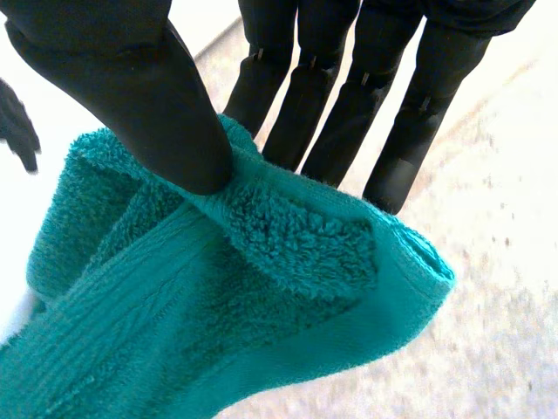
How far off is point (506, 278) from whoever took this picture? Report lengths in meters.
approx. 0.503 meters

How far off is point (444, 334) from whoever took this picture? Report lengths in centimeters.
approx. 50.6 centimeters

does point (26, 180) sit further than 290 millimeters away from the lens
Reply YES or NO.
YES

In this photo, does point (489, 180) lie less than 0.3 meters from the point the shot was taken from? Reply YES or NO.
NO

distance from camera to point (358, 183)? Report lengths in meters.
approx. 0.631 meters

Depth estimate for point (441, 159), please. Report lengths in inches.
approx. 23.3 inches

